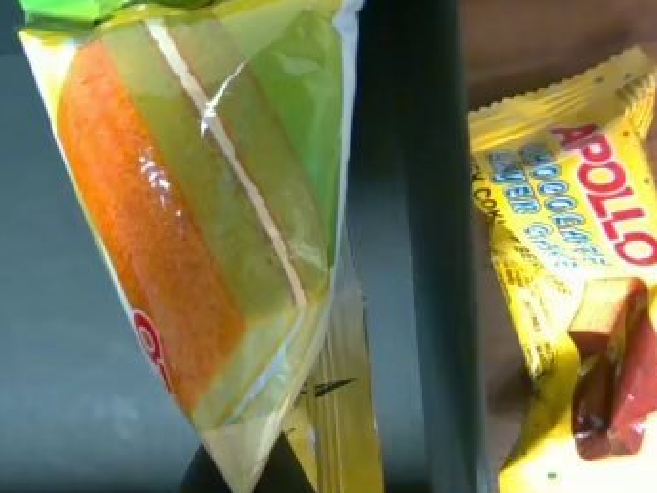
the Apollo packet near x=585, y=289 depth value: 16.2 centimetres
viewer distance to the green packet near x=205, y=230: 7.5 centimetres
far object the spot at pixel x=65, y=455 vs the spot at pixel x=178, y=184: the spot at pixel x=65, y=455
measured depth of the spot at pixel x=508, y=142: 16.0 centimetres
